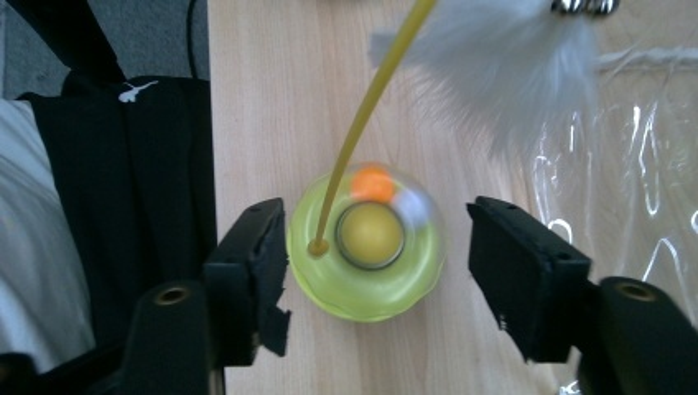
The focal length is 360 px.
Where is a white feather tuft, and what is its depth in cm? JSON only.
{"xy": [502, 55], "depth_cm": 27.7}
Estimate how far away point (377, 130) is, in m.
0.260
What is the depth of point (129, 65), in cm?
103.5
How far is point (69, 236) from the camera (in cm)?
28.6
